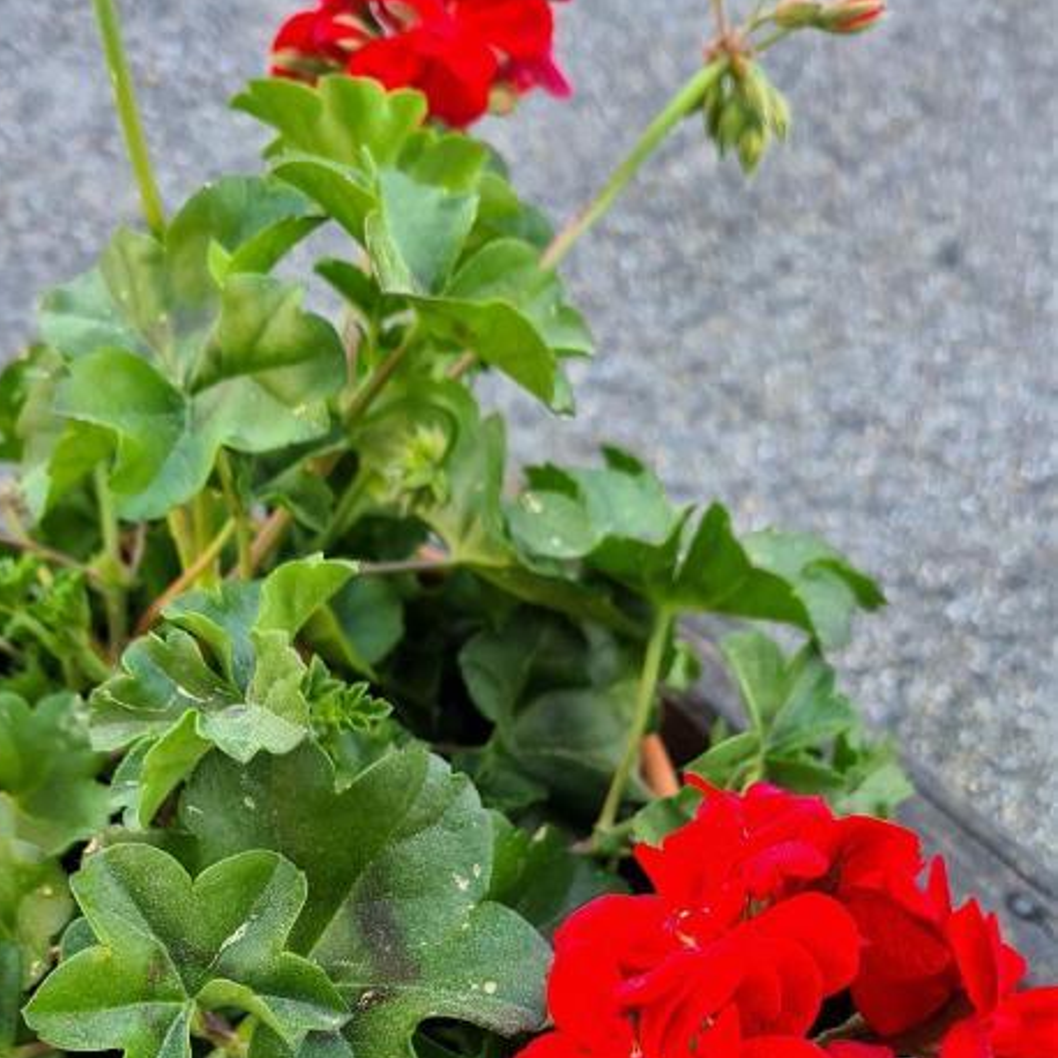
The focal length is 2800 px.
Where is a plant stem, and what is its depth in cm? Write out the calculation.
Location: (638, 719)
Opposite edges: (604, 832), (666, 606)
Size in the image = √((666 - 604)² + (832 - 606)²) = 234 px
Real size ≈ 4.4 cm
Distance from the camera = focal length · real size / size in the image = 2800 · 4.4 / 234 = 52.6 cm
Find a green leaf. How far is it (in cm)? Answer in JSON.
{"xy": [377, 934], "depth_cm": 43.7}
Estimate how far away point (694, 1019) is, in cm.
36.3
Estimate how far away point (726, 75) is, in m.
0.519
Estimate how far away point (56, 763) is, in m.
0.512
